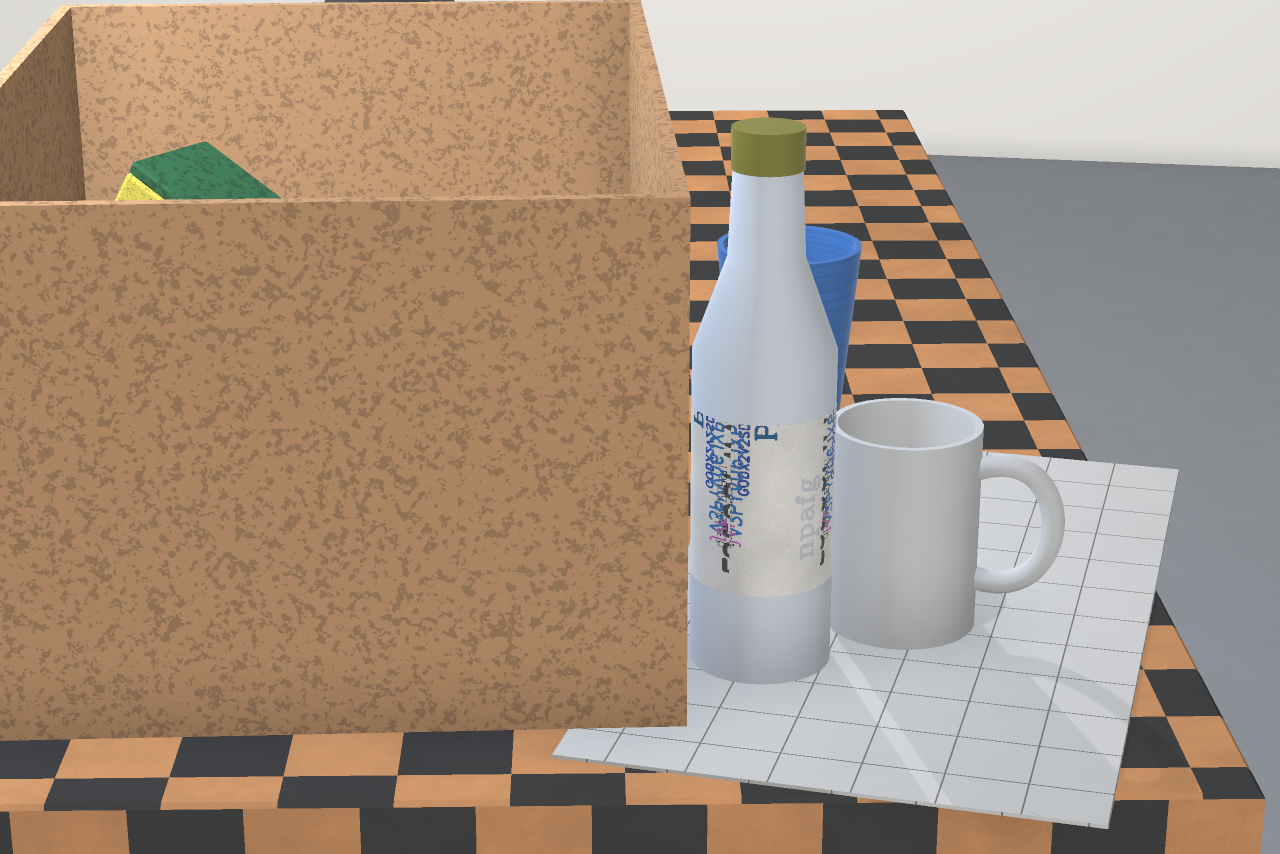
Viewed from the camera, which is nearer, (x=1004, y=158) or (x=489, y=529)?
(x=489, y=529)

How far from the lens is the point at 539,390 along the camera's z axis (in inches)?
38.11

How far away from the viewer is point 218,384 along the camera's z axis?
96.1 centimetres

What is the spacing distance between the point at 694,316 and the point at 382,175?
0.886 feet

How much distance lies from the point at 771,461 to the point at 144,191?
0.337 m

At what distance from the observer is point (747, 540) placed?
3.395 feet

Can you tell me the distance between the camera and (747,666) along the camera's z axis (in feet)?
3.459

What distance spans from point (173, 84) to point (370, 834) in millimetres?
504

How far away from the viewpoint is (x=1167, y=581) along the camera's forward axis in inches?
107.25

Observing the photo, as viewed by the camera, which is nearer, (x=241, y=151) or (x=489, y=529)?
(x=489, y=529)

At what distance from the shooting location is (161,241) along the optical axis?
941mm

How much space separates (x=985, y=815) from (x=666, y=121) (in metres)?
0.316

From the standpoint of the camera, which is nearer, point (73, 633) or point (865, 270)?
point (73, 633)

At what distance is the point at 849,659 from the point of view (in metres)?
1.079

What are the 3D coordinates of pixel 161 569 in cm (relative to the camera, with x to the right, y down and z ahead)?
(-18.7, 5.6, 98.6)

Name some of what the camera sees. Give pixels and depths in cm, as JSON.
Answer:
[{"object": "bottle", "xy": [763, 431], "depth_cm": 101.8}]

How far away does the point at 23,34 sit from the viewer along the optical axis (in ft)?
15.435

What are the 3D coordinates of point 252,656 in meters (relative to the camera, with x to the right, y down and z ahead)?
(-0.153, 0.091, 1.001)
